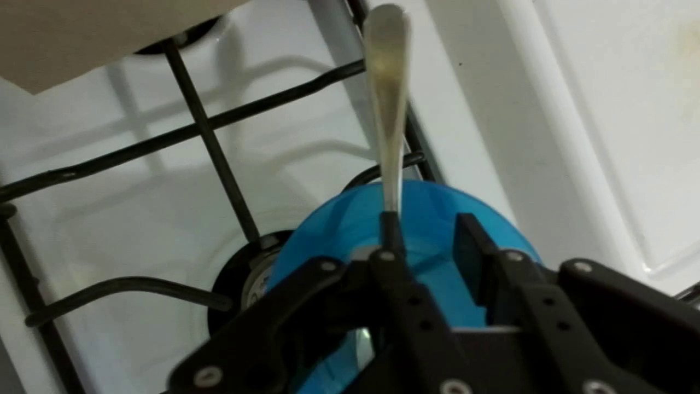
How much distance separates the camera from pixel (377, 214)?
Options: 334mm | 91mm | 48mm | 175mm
175mm

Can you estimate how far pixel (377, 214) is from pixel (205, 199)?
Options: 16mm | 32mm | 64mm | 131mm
131mm

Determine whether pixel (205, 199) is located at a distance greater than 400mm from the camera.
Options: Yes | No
No

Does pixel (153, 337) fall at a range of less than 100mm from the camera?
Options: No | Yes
No

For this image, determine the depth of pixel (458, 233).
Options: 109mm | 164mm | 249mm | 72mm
164mm

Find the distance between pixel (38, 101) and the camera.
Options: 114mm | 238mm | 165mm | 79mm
238mm

